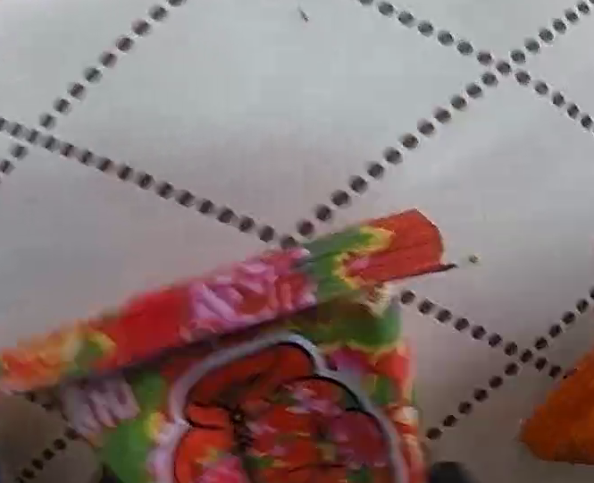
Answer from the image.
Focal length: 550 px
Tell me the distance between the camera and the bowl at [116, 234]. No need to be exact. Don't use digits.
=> can't see any bowl
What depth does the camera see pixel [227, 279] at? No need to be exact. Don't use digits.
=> three inches
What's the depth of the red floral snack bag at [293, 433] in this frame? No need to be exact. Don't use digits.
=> four inches
